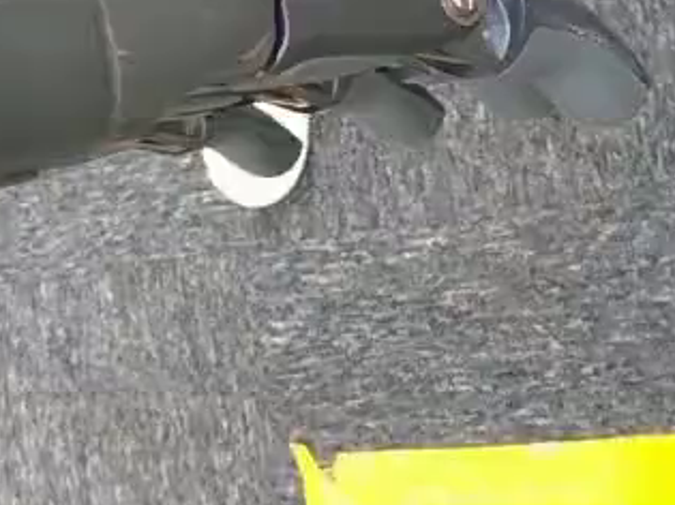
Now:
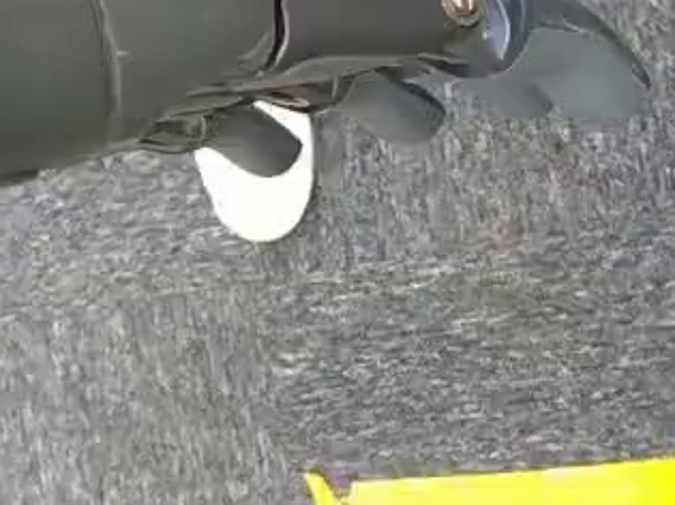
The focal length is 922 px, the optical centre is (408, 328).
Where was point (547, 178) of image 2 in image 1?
[544, 150]
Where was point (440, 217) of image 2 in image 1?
[435, 186]
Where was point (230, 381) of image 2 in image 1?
[217, 348]
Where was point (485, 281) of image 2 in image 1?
[478, 252]
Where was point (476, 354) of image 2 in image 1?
[467, 325]
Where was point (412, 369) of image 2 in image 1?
[402, 339]
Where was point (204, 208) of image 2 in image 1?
[197, 172]
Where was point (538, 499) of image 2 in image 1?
[524, 474]
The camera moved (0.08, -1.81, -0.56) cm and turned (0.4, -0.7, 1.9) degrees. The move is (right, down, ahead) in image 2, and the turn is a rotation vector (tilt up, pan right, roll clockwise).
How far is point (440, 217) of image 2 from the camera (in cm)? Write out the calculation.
Match in image 1: (435, 186)
Lens distortion: small
Corrected for the turn = (435, 186) rotated by (-0.4, 0.7, -1.9) degrees = (442, 192)
Parallax in y = 192 − 217 = -25 px
Pixels from centre = 192 − 328 = -136 px
Depth = (focal length × move down − pixels from centre × move ahead) ÷ parallax = (922 × (-1.81) − (-136) × (-0.56)) ÷ (-25) = (-1668.82 − 76.16) ÷ (-25) = -1744.98 ÷ (-25) = 69.8 cm
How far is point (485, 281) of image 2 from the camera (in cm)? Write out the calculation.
Match in image 1: (478, 252)
Lens distortion: small
Corrected for the turn = (478, 252) rotated by (-0.4, 0.7, -1.9) degrees = (487, 256)
Parallax in y = 256 − 281 = -25 px
Pixels from centre = 256 − 328 = -72 px
Depth = (focal length × move down − pixels from centre × move ahead) ÷ parallax = (922 × (-1.81) − (-72) × (-0.56)) ÷ (-25) = (-1668.82 − 40.32) ÷ (-25) = -1709.14 ÷ (-25) = 68.4 cm
